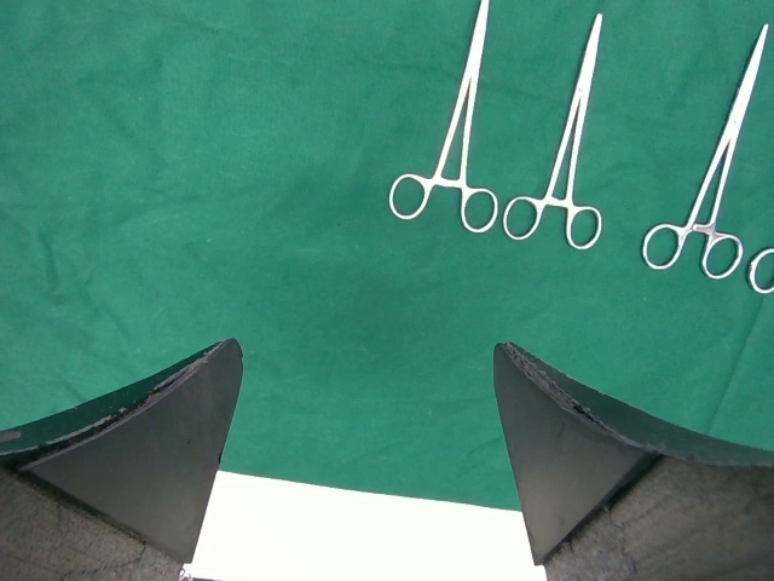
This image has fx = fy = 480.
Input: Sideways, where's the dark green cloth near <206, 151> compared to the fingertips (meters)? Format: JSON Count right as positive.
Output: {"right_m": -0.106}
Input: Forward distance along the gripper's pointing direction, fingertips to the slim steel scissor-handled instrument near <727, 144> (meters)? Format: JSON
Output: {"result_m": 0.192}
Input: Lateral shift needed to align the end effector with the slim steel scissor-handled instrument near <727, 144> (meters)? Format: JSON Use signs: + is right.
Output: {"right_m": 0.225}
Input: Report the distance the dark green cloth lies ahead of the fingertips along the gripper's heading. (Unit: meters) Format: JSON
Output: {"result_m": 0.167}
